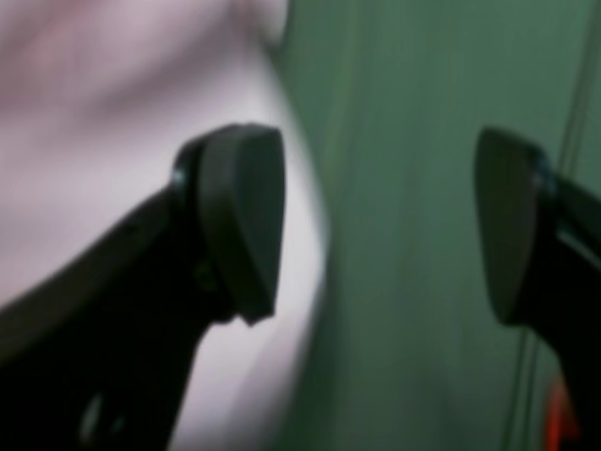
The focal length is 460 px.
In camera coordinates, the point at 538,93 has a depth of 23.2 cm.
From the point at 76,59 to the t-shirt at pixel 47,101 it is 2.3 cm.
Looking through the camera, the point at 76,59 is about 22.7 cm away.
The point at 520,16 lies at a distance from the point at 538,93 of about 4.4 cm.
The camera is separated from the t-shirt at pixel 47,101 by 22.6 cm.
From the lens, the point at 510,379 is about 22.8 cm away.
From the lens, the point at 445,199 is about 23.2 cm away.
